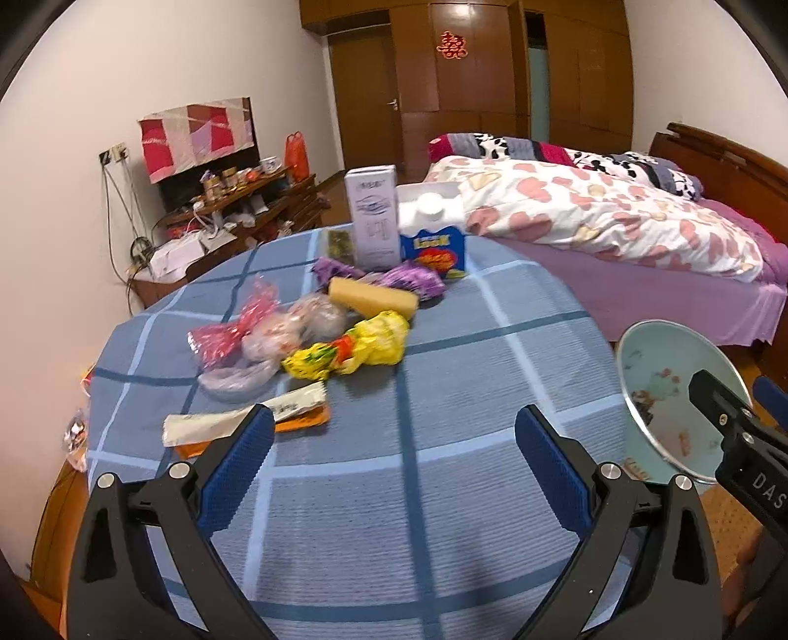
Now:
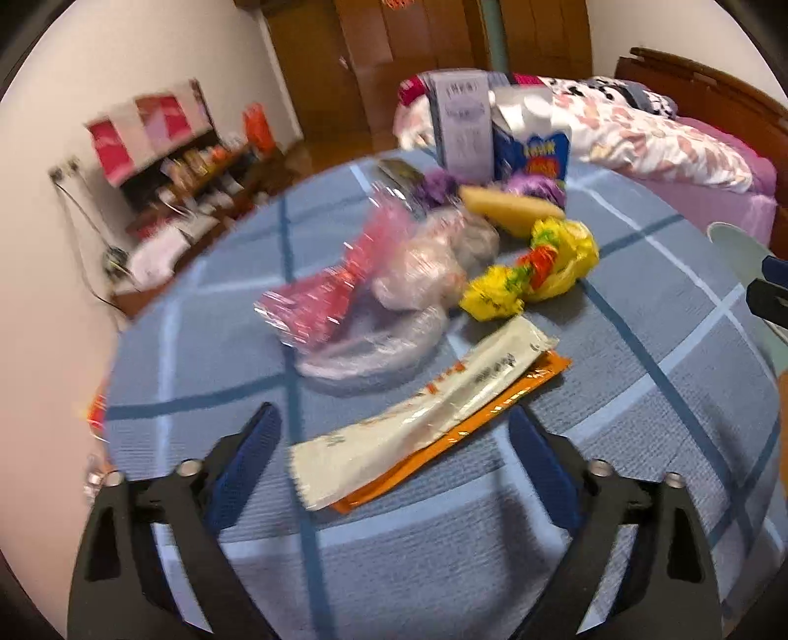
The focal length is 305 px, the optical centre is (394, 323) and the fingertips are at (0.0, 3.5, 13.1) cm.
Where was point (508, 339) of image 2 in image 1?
[299, 393]
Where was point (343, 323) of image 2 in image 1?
[228, 357]
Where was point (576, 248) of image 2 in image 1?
[360, 341]
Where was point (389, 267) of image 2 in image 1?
[255, 330]
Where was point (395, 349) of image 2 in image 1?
[239, 380]
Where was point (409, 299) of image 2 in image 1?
[251, 354]
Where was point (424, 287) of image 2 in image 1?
[262, 348]
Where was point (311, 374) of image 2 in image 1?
[200, 382]
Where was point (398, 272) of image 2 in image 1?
[255, 335]
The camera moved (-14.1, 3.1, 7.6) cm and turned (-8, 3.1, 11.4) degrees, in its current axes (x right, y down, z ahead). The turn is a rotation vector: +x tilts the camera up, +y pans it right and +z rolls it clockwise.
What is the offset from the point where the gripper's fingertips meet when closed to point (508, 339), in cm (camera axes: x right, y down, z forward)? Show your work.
In image 1: (299, 393)
Lens distortion: small
With the camera's turn undone = (299, 393) rotated by (8, -3.1, -11.4) degrees = (295, 369)
Disparity in x = 295 - 508 = -213 px
Pixels from centre = 295 - 394 = -99 px
Depth = (focal length * move right - pixels from centre * move ahead) / disparity = (305 * (-14.1) - (-99) * 7.6) / (-213) = (-4300.5 - (-752.4)) / (-213) = -3548.1 / (-213) = 16.7 cm
Right of the camera: about 6.6 cm
Down from the camera: about 0.9 cm
From the fingertips = (right, down, depth) - fingertips = (6.6, 0.9, 16.7) - (0.0, 3.5, 13.1) = (6.6, -2.6, 3.6) cm
Would the fingertips close on that exact spot? no
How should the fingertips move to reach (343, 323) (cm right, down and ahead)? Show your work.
In image 1: (228, 357)
Lens distortion: too large to triangulate
Depth by eye: about 19.4 cm
Right of the camera = (x - centre x) * depth / focal length = (343 - 394) * 19.4 / 305 = -3.2 cm
Down from the camera = (y - centre y) * depth / focal length = (323 - 323) * 19.4 / 305 = 0.0 cm
From the fingertips = (right, down, depth) - fingertips = (-3.2, 0.0, 19.4) - (0.0, 3.5, 13.1) = (-3.2, -3.5, 6.3) cm
Would the fingertips close on that exact spot? no
